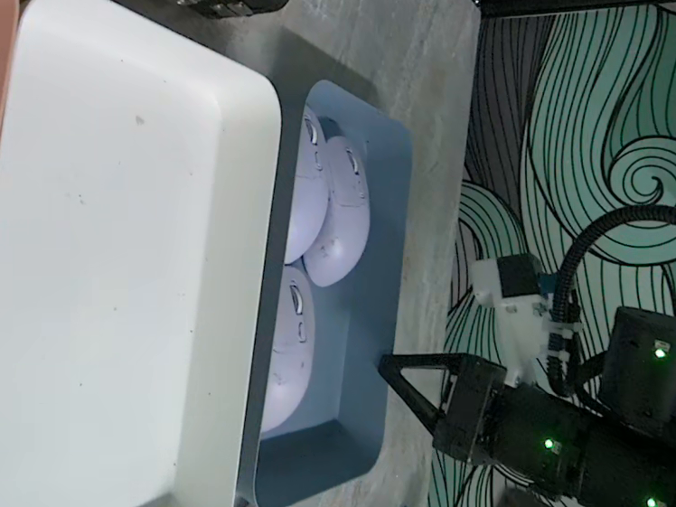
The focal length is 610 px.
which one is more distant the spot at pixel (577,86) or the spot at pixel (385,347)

The spot at pixel (577,86).

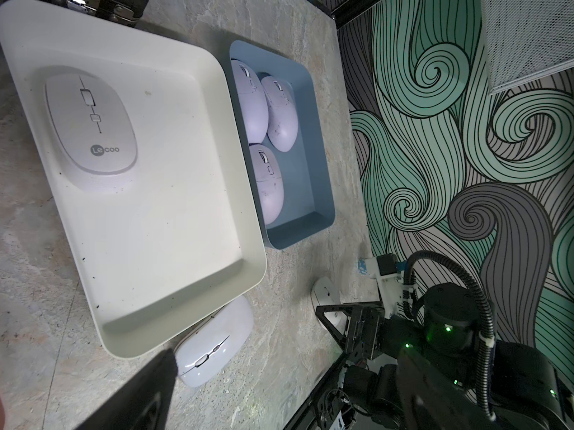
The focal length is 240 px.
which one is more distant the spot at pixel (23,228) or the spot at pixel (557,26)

The spot at pixel (557,26).

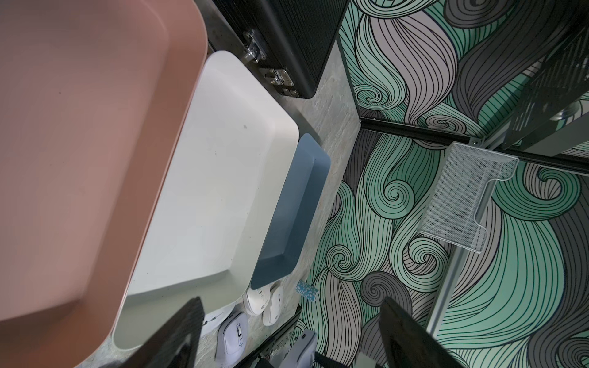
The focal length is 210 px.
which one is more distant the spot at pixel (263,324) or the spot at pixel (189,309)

The spot at pixel (263,324).

